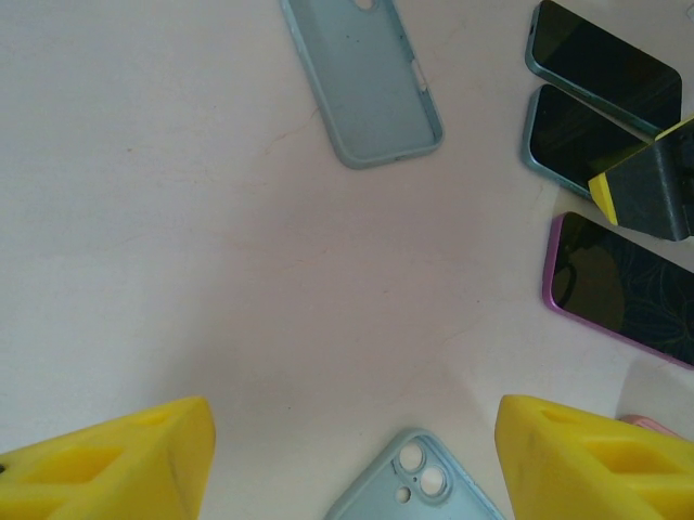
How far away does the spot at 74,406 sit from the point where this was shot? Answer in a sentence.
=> The camera is 18.8 cm from the spot at 74,406.
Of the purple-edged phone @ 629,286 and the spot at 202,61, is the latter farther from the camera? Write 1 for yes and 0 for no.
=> 0
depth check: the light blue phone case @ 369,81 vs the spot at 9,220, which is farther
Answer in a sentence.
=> The light blue phone case @ 369,81 is further.
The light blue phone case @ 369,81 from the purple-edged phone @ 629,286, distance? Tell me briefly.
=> About 22.5 cm.
